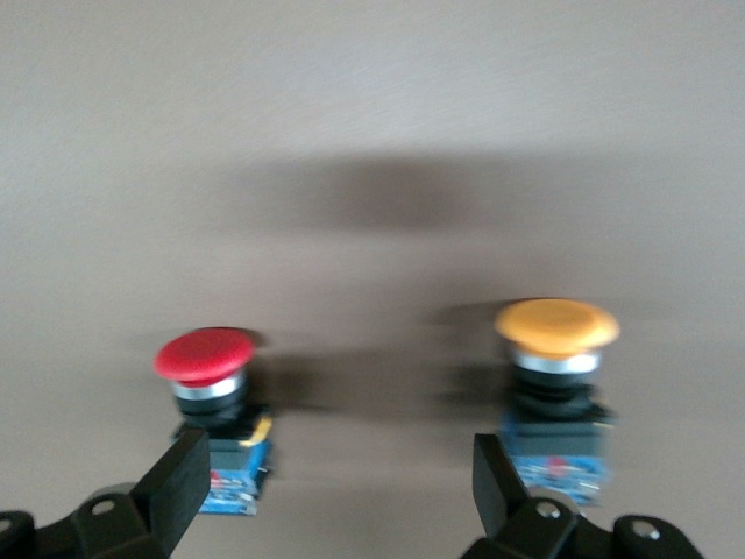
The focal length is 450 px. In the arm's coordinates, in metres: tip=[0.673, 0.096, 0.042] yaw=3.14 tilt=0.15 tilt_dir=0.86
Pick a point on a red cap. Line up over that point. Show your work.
Red cap: pixel (205, 355)
Going straight down, the gripper lands at: (360, 390)
Error right in the image ≈ -0.059 m
Error up in the image ≈ 0.026 m
Image right, in the arm's axes = (cos(yaw), sin(yaw)) = (cos(3.14), sin(3.14)) = (-1.000, 0.002)
Image up, in the arm's axes = (-sin(yaw), cos(yaw)) = (-0.002, -1.000)
Move = error right * image right + error up * image up = -0.059 * (-1.000, 0.002) + 0.026 * (-0.002, -1.000) = (0.059, -0.026) m
Goal = tip + move = (0.673, 0.096) + (0.059, -0.026) = (0.732, 0.070) m
Length of the move = sqrt(0.059^2 + (-0.026)^2) = 0.064 m
Already lined up (within 0.02 m)? 0.064 >= 0.02, so no
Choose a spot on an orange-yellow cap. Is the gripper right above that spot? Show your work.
Orange-yellow cap: pixel (552, 328)
Going straight down, the gripper lands at: (360, 390)
Error right in the image ≈ 0.075 m
Error up in the image ≈ 0.040 m
Image right, in the arm's axes = (cos(yaw), sin(yaw)) = (cos(3.14), sin(3.14)) = (-1.000, 0.002)
Image up, in the arm's axes = (-sin(yaw), cos(yaw)) = (-0.002, -1.000)
Move = error right * image right + error up * image up = 0.075 * (-1.000, 0.002) + 0.040 * (-0.002, -1.000) = (-0.075, -0.040) m
Goal = tip + move = (0.673, 0.096) + (-0.075, -0.040) = (0.598, 0.056) m
Length of the move = sqrt((-0.075)^2 + (-0.040)^2) = 0.085 m
Lined up (within 0.02 m)? 0.085 >= 0.02, so no
